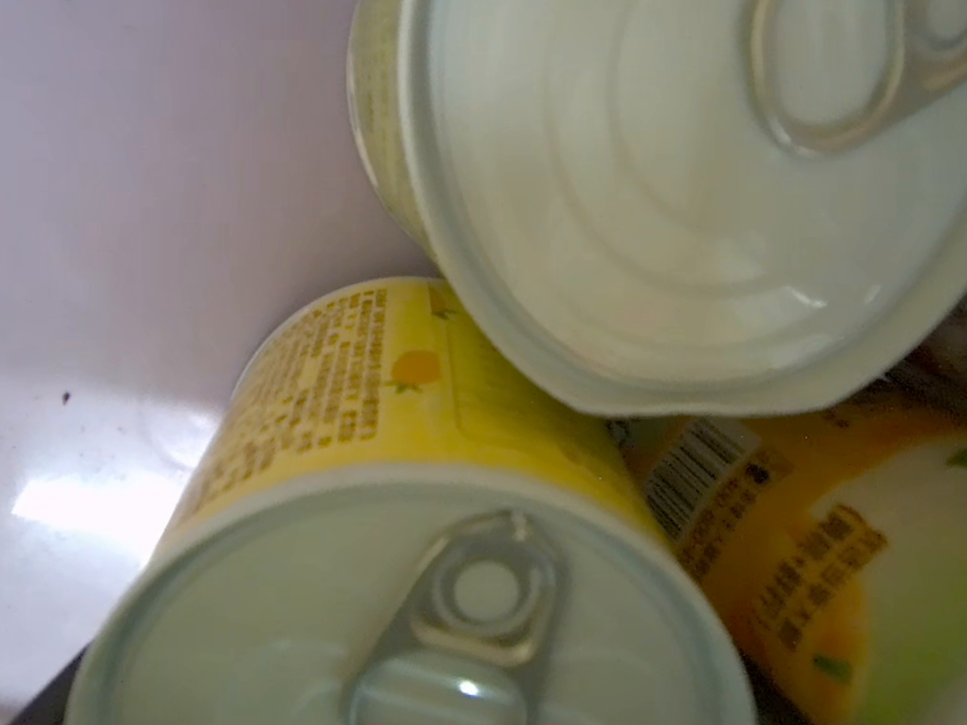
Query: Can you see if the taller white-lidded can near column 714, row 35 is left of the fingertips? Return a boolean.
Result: false
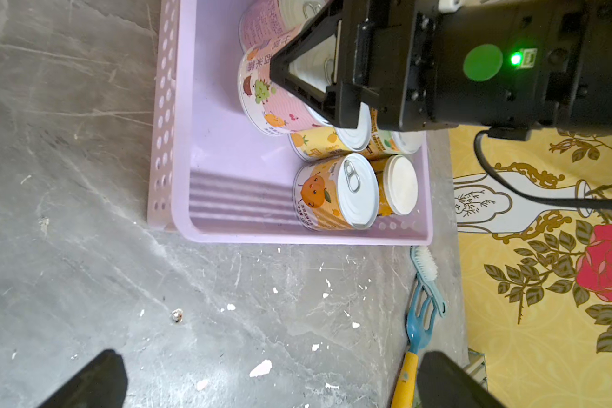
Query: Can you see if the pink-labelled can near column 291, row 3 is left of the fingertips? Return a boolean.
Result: false
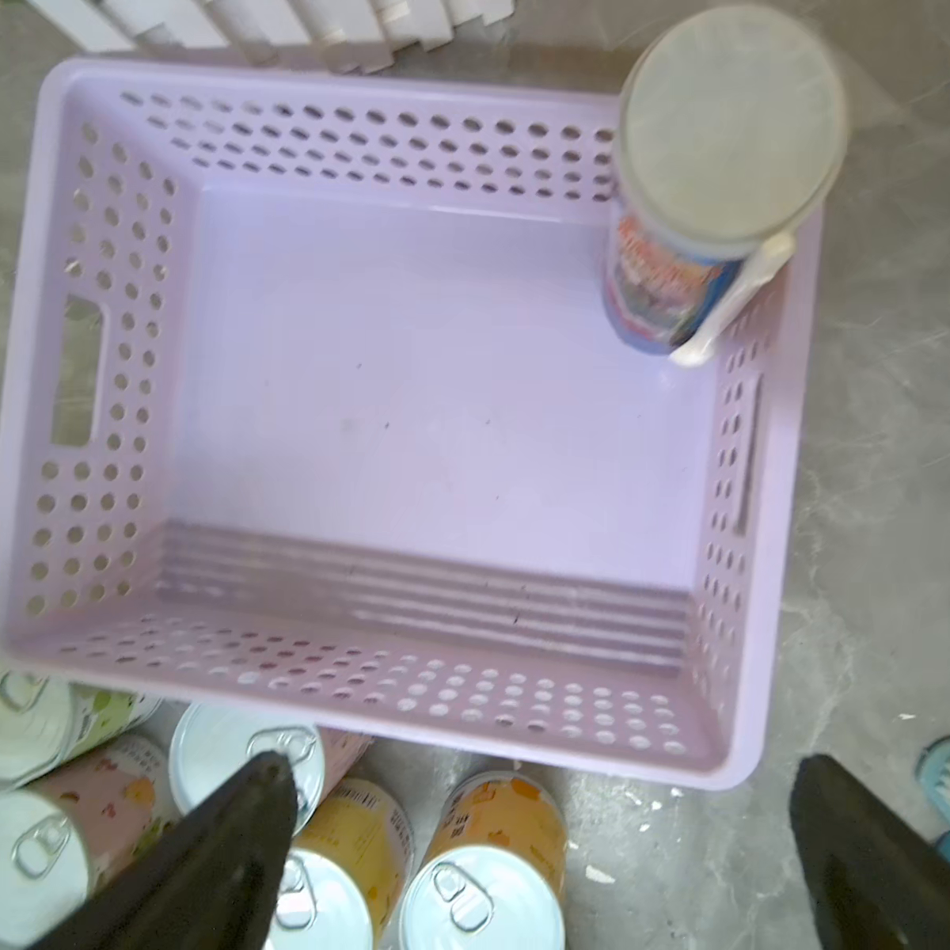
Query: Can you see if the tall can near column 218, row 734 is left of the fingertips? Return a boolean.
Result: true
